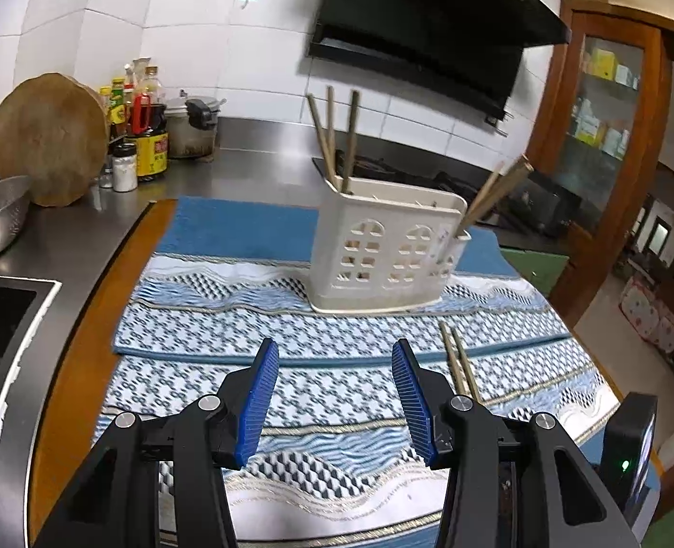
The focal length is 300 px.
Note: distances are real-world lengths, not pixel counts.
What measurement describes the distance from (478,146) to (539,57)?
2.241 ft

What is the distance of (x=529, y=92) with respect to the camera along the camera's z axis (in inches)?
41.66

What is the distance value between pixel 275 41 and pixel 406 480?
117.6 centimetres

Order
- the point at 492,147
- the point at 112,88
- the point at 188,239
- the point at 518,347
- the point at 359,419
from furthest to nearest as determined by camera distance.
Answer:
the point at 492,147
the point at 112,88
the point at 188,239
the point at 518,347
the point at 359,419

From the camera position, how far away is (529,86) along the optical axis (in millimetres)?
1035

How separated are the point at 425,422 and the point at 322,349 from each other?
0.227 m

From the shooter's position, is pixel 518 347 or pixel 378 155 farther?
pixel 378 155

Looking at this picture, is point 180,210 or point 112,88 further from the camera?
point 112,88

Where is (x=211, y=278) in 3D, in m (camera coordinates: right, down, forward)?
(-0.155, 0.006, 0.343)

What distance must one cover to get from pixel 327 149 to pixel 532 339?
0.396m

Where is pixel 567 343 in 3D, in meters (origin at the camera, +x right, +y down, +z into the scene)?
(0.404, 0.122, 0.389)

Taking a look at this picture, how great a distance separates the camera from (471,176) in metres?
1.259

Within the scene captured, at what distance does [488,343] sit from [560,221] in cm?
101.3

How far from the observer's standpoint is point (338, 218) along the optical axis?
0.277 meters

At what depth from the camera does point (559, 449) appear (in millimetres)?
51

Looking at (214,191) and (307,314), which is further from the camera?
(214,191)

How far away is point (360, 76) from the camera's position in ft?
3.051

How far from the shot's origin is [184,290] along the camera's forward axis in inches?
12.37

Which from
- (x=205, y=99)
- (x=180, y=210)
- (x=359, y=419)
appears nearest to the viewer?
(x=359, y=419)

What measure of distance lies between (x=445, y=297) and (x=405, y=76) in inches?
36.11

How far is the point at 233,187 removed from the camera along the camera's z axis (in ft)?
2.155

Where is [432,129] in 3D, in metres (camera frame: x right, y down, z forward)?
(0.414, -0.620, 1.119)

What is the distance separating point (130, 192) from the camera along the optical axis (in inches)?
21.20
